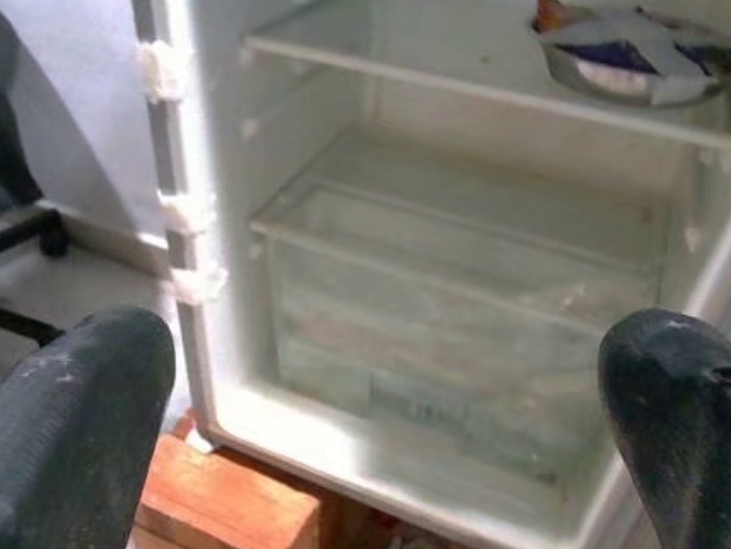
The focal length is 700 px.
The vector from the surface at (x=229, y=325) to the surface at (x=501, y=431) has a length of 29.9 cm.
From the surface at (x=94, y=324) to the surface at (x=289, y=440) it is 68.2 cm.
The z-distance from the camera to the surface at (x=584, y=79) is 48.4 cm.
